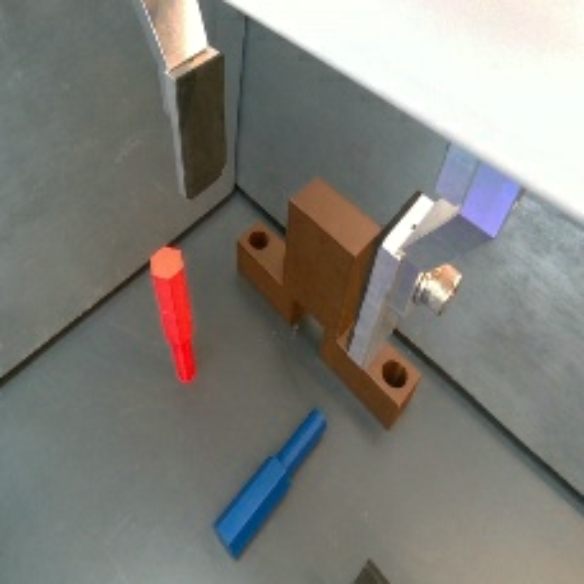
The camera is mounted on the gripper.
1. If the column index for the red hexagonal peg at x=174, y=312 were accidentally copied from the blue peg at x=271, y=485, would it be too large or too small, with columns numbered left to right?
too large
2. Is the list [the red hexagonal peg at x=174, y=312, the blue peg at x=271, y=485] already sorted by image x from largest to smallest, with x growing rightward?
no
